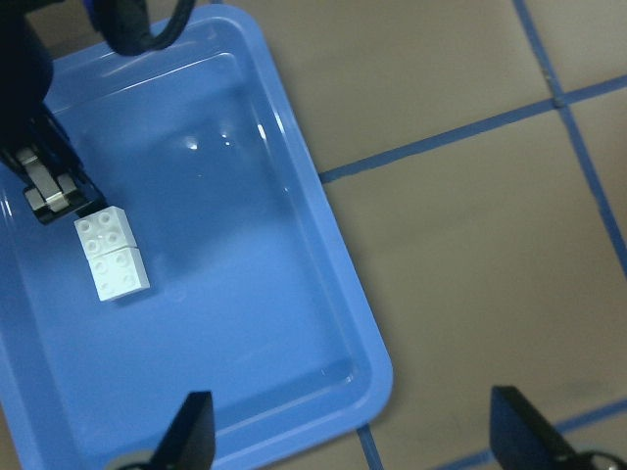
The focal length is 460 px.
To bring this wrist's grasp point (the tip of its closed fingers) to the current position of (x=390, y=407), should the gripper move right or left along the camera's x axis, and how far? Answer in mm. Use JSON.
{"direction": "right", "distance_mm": 45}

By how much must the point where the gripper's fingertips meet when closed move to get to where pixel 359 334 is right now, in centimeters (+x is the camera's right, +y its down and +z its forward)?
(1.9, 1.3, 16.2)

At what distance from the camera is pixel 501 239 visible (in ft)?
1.170

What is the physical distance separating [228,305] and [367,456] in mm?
154

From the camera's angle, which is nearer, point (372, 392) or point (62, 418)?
point (372, 392)

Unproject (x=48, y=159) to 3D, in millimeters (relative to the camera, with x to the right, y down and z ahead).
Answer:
(-149, -42, 253)

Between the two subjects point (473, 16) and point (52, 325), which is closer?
point (52, 325)

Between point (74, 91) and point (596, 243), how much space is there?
430mm

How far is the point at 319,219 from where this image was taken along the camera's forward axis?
0.330 meters

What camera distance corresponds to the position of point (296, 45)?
376 millimetres

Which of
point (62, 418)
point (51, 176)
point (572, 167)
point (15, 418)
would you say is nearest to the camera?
point (51, 176)

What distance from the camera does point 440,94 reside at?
371 mm

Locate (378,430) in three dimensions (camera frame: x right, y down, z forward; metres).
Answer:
(0.047, 0.147, 0.342)

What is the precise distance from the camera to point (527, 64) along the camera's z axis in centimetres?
37.3

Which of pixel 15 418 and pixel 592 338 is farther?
pixel 592 338

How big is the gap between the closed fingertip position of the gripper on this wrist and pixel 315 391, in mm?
191

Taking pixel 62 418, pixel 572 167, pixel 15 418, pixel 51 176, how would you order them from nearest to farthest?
pixel 51 176 → pixel 15 418 → pixel 62 418 → pixel 572 167

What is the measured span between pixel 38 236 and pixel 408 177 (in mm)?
296

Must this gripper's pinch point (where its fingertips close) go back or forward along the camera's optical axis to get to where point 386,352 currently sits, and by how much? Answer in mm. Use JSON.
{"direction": "forward", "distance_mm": 158}

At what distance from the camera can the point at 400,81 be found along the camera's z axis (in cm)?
37.2

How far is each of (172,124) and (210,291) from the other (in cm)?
13.8

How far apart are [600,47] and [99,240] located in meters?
0.427

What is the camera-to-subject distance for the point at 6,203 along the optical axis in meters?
0.362

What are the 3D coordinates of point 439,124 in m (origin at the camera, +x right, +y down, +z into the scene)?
(0.100, -0.089, 0.368)

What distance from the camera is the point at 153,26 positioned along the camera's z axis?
348 millimetres

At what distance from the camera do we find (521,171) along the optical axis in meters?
0.363

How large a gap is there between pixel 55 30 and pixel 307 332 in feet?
1.064
